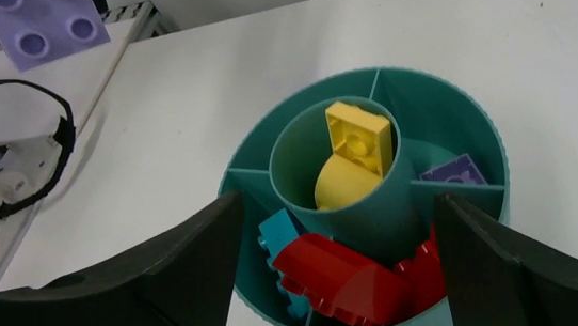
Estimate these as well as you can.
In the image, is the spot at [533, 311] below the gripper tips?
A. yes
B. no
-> A
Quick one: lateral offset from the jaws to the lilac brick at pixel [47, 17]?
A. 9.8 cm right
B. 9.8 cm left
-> B
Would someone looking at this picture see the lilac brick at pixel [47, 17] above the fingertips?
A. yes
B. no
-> A
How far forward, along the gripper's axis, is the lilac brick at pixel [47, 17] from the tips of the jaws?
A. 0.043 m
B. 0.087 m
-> A
